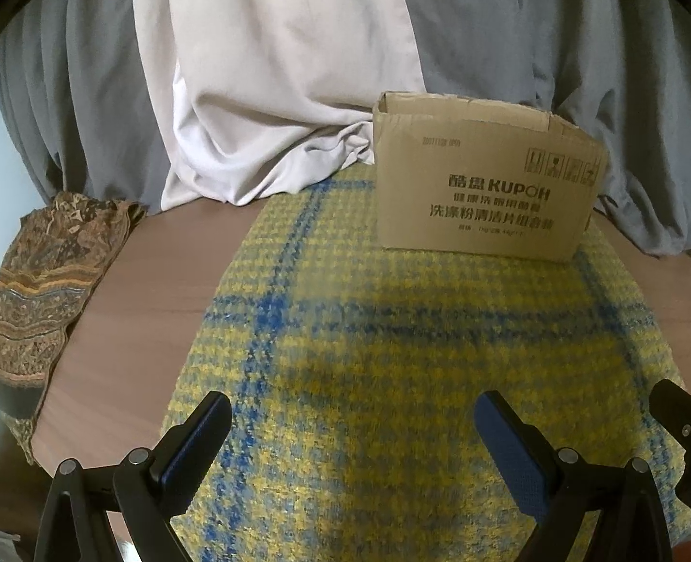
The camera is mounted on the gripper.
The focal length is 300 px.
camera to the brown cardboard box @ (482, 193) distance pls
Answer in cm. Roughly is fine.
25

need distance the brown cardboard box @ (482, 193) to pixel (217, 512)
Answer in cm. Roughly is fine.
34

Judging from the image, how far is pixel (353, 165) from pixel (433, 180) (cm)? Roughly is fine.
30

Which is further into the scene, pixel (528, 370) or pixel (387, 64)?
pixel (387, 64)

